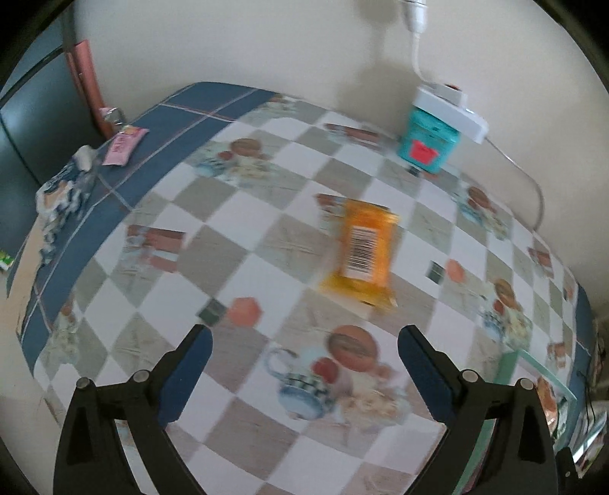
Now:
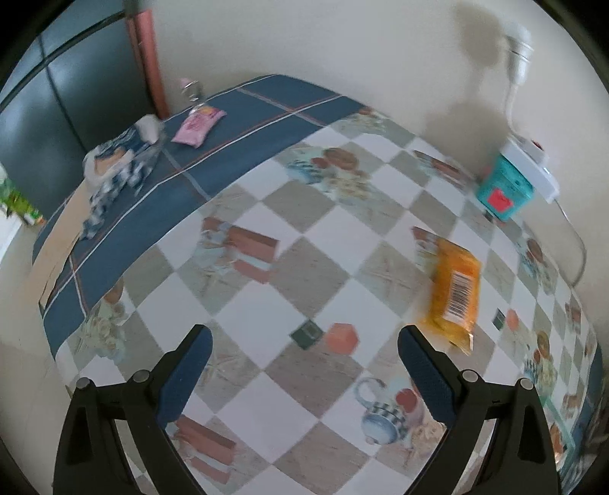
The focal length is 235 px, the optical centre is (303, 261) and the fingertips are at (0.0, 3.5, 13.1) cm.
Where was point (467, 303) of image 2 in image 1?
[372, 257]
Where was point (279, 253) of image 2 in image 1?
[185, 243]
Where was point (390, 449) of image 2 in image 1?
[321, 424]
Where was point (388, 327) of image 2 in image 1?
[292, 295]
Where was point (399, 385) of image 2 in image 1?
[313, 354]
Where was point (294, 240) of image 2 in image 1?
[198, 229]
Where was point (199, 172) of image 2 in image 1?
[124, 188]
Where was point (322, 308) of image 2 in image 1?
[223, 286]
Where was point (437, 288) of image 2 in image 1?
[343, 248]
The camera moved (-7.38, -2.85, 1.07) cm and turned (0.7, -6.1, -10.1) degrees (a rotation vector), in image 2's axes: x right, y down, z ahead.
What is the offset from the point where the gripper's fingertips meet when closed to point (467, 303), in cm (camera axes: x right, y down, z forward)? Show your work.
Same point in image 1: (372, 257)
Lens distortion: too large to triangulate
Estimated depth ≈ 17.7 cm
Right of the camera ≈ 15.3 cm
Down from the camera ≈ 3.9 cm
From the fingertips = (right, down, depth) − fingertips = (15.3, 3.9, 17.7) − (0.0, 3.5, 13.1) = (15.3, 0.4, 4.6) cm
Between the fingers? no
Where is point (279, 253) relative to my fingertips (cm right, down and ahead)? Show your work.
Same point in image 1: (185, 243)
Lens distortion: too large to triangulate
Estimated depth ≈ 23.3 cm
Right of the camera = (x − centre x) × depth ÷ focal length = (279 − 303) × 23.3 ÷ 235 = -2.4 cm
Down from the camera = (y − centre y) × depth ÷ focal length = (253 − 261) × 23.3 ÷ 235 = -0.8 cm
From the fingertips = (right, down, depth) − fingertips = (-2.4, -0.8, 23.3) − (0.0, 3.5, 13.1) = (-2.4, -4.3, 10.2) cm
Between the fingers? no
